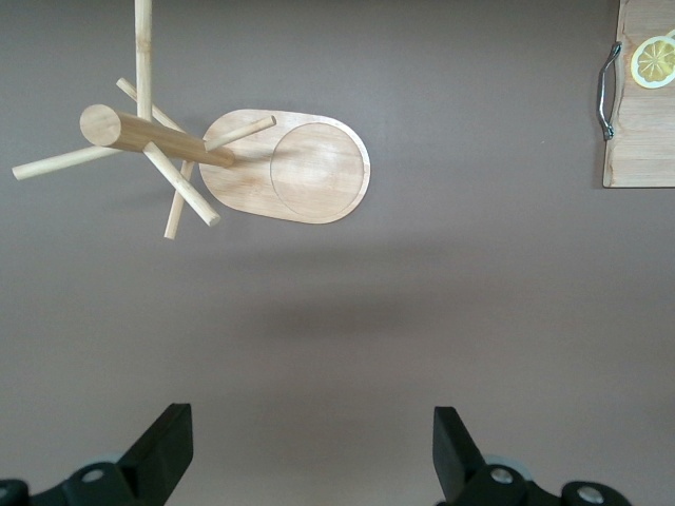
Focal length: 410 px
the spot at pixel (x=30, y=93) depth from viewpoint: 51 centimetres
the rack @ (x=159, y=137) z distance from camera: 30 centimetres
real distance the spot at pixel (x=77, y=62) to the rack @ (x=159, y=137): 32 centimetres
straight-line distance the spot at pixel (x=457, y=267) to the spot at pixel (x=129, y=289): 45 centimetres
the spot at pixel (x=346, y=402) z-depth: 59 centimetres
sensor-to-spot at pixel (x=129, y=289) distance: 56 centimetres
viewer distance to the spot at pixel (x=492, y=31): 50 centimetres
depth to the spot at pixel (x=77, y=62): 50 centimetres
